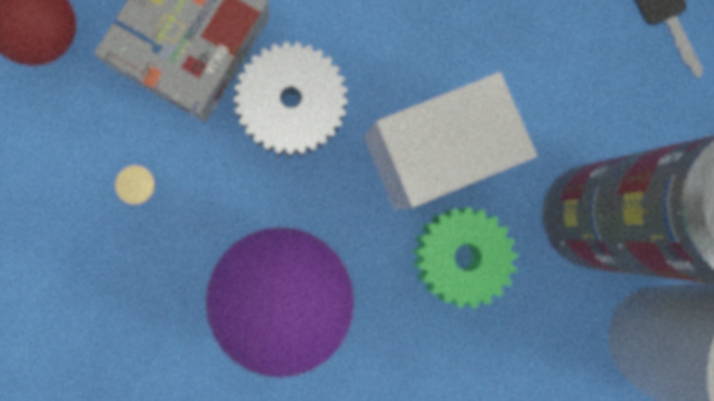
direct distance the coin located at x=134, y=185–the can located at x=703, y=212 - 9.7 inches
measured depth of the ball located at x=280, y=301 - 11.2 inches
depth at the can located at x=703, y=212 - 9.1 inches
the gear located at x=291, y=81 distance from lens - 13.1 inches
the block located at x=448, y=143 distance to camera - 12.2 inches
